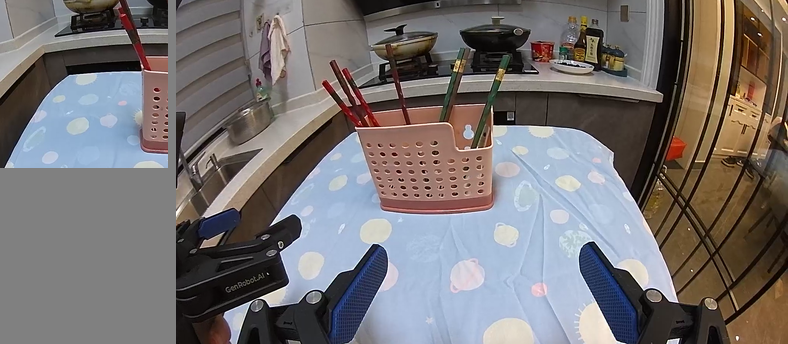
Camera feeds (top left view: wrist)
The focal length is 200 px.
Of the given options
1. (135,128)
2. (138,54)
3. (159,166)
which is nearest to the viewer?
(138,54)

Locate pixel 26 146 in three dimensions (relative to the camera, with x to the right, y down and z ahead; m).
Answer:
(-0.117, 0.117, 0.365)

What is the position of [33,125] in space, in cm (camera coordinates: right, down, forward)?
(-11.4, 8.8, 42.1)

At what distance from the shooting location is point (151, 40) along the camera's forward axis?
0.748 m

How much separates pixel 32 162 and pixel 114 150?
150mm

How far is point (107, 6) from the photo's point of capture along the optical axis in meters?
0.959

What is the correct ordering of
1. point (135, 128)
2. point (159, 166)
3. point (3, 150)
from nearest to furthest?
point (159, 166) → point (135, 128) → point (3, 150)

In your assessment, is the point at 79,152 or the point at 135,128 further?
the point at 135,128

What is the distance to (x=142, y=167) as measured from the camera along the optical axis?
27.1 cm

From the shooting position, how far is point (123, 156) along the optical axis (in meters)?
0.299

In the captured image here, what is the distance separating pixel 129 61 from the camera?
0.825 meters

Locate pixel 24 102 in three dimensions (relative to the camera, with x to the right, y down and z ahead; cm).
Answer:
(-22.1, 5.9, 70.9)

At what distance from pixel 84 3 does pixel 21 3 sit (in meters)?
0.322

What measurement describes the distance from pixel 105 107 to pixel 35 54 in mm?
470

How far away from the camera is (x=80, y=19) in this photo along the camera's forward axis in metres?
1.069

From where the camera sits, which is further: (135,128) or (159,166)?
(135,128)

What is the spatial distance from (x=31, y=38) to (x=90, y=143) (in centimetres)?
81.6

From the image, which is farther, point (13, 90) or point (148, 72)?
point (13, 90)

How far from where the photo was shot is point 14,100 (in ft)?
2.097

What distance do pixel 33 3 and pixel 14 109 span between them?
27.23 inches

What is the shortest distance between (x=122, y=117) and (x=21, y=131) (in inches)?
16.68

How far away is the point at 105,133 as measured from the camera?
35.5 cm

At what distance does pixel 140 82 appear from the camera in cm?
48.9
